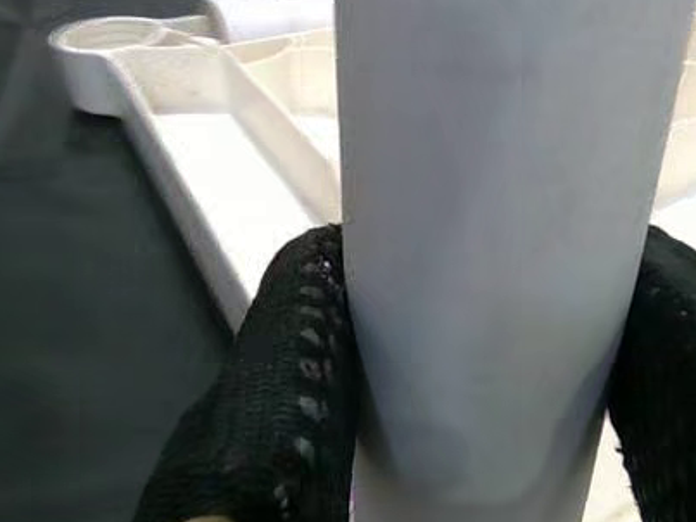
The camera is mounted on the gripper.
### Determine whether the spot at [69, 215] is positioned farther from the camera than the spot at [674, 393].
yes

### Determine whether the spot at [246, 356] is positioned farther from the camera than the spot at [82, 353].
no

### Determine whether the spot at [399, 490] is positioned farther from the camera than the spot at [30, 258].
no

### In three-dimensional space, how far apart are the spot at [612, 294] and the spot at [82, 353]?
7.6 in

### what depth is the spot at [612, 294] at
2.8 in

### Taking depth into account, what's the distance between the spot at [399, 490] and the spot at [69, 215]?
9.2 in

